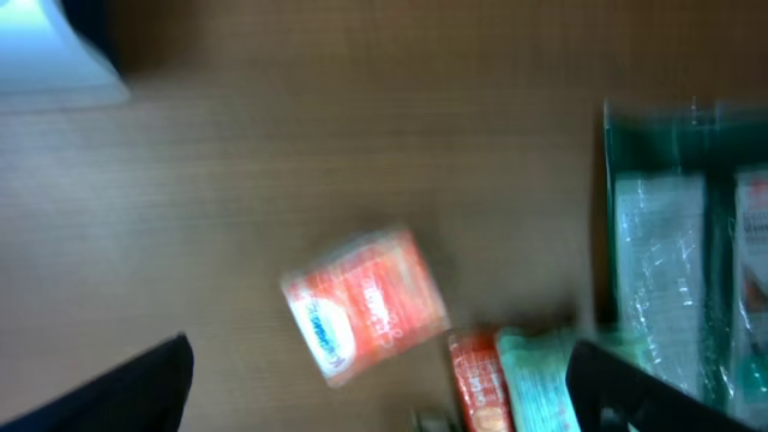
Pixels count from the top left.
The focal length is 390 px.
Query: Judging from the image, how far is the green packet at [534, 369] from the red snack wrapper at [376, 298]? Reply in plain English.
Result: Looks like 10.0 cm.
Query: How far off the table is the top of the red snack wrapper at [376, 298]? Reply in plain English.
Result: Its top is 2.8 cm up.
